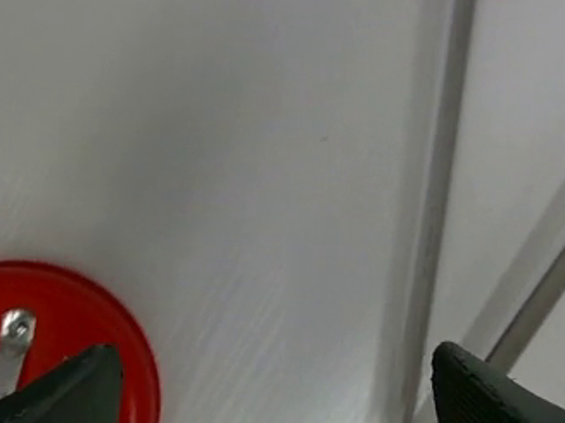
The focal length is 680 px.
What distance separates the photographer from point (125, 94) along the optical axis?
269 mm

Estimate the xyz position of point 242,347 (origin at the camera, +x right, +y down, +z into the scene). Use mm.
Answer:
(-16, 56, 273)

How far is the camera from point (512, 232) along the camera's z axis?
0.959 feet

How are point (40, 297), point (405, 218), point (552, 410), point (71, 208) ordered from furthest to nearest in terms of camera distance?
point (405, 218)
point (71, 208)
point (40, 297)
point (552, 410)

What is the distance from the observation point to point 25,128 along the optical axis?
0.862 ft

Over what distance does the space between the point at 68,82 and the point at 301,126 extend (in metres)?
0.094

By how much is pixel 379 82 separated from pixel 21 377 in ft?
0.595

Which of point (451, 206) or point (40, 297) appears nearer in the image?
point (40, 297)

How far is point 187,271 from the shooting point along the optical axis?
0.887 feet

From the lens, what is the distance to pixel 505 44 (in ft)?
0.966

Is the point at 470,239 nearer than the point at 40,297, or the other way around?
the point at 40,297

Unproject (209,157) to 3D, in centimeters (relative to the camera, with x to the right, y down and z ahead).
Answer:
(-2.9, -2.1, 27.4)

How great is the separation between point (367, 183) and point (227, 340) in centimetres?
8.7

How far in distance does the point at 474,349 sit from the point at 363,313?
0.052 meters

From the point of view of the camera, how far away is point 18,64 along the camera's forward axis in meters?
0.263

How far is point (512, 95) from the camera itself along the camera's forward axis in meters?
0.294

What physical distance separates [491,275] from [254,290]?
10.2 centimetres

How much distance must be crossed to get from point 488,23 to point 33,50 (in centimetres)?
18.6

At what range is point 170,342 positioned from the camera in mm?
268

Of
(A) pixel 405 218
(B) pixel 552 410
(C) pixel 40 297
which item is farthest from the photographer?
(A) pixel 405 218

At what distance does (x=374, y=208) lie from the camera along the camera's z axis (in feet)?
0.929

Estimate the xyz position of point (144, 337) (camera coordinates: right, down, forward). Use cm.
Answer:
(-5.5, 5.0, 26.4)
